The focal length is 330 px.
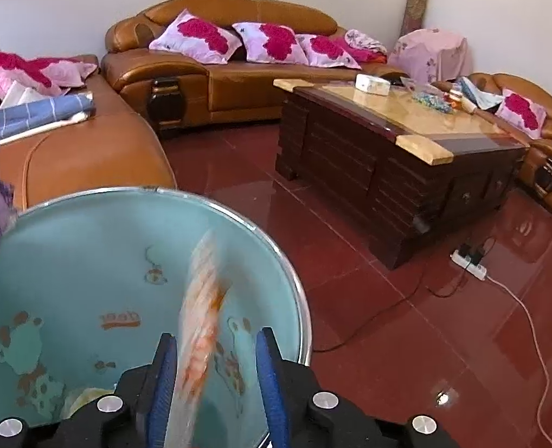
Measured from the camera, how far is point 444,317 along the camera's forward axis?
967mm

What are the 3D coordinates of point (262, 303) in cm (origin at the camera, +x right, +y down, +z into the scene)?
(-0.7, 4.7, 19.7)

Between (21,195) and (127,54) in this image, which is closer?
(21,195)

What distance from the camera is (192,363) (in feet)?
0.41

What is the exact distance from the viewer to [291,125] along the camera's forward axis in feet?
4.50

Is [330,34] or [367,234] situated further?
[330,34]

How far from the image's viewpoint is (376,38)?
3.45 metres

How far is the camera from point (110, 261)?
0.772 feet

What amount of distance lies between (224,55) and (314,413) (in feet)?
7.08

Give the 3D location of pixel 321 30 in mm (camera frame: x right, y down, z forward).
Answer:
(464, -1684, 2562)

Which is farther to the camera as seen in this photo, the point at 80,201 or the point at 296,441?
the point at 80,201

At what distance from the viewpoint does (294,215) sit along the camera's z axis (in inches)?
51.65

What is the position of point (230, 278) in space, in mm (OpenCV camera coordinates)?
(-30, 36, 220)

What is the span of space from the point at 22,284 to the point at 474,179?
1.40 m

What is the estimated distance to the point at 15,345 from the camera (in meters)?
0.19

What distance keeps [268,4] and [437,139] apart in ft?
6.77

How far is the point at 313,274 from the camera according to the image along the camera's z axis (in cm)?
105.5

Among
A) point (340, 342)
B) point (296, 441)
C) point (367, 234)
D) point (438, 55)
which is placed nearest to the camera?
point (296, 441)

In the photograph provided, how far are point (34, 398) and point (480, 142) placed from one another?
1500 millimetres

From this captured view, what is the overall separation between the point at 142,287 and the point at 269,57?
7.065 ft

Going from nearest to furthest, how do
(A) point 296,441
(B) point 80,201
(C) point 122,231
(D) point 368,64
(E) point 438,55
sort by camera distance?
(A) point 296,441 < (B) point 80,201 < (C) point 122,231 < (D) point 368,64 < (E) point 438,55

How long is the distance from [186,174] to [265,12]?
66.66 inches

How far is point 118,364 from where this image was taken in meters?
0.29
